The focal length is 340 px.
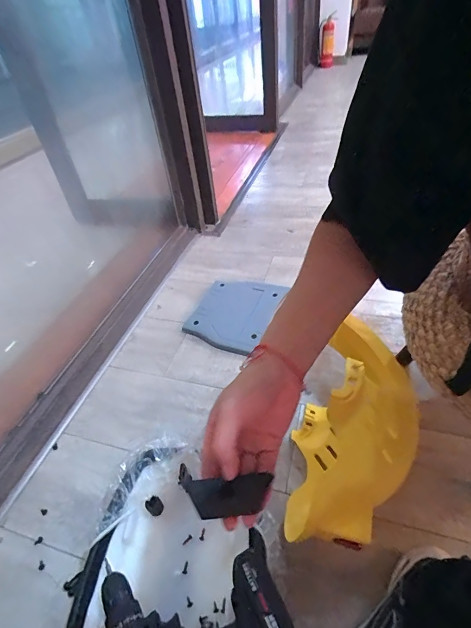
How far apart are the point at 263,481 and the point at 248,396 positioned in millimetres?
75

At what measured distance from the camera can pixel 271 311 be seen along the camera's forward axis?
101.3 cm

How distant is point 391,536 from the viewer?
0.58 metres

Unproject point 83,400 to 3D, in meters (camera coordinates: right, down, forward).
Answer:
(-0.375, 0.214, 0.844)

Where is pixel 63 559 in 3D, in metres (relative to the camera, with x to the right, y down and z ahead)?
(-0.304, 0.434, 0.604)

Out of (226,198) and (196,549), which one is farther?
(226,198)

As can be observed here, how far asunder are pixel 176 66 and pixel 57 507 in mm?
1282

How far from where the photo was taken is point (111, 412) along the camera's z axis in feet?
2.69

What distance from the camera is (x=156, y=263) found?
48.66 inches

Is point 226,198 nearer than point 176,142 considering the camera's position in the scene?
No

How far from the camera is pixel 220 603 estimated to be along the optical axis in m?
0.48

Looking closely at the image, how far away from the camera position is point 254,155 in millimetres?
2381

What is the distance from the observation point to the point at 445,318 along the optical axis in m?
0.53

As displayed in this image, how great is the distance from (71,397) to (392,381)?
74.6cm

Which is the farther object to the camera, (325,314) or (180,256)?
(180,256)

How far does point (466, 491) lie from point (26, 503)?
83.0cm

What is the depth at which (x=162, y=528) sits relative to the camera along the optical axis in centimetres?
54.9

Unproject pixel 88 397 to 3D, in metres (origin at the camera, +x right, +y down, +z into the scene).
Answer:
(-0.366, 0.207, 0.848)

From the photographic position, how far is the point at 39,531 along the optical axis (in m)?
0.64

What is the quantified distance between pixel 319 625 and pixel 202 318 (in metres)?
0.70

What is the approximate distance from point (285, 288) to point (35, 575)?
0.87m

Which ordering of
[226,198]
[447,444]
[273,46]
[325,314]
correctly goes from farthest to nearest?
[273,46]
[226,198]
[447,444]
[325,314]

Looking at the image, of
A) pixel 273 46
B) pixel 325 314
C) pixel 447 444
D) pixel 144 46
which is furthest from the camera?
pixel 273 46
